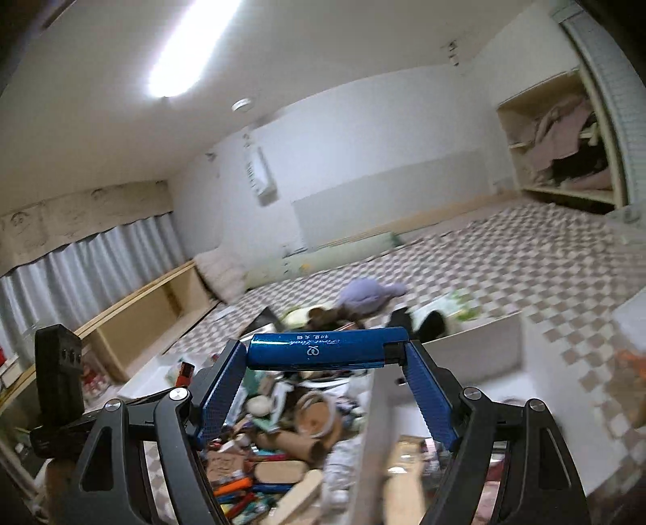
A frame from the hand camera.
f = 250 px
[request] How far would I have to move to get from pixel (389, 93) to pixel (320, 227) in a straight line in m?
[reply] 0.90 metres
[request] If I'm looking through this camera, how far away is pixel (235, 125) in m?
[reply] 1.17 metres
[request] how far away is pixel (148, 249) from pixel (472, 271)
I need it in m.
[reply] 1.66 metres
[request] What is the distance between pixel (293, 273) and pixel (235, 125), measured point to point in m?
[reply] 0.94 metres
[request] Estimate how far from the lens pixel (323, 274) is. I need it in m.
[reply] 1.25 metres
[request] Pixel (293, 273) is how far from the camera in m?
[reply] 1.37 metres
[request] What is the distance between the camera and pixel (320, 227) in m?
[reply] 1.41 metres
[request] Which is more close to camera, pixel (389, 93) or pixel (472, 271)?
[reply] pixel (472, 271)
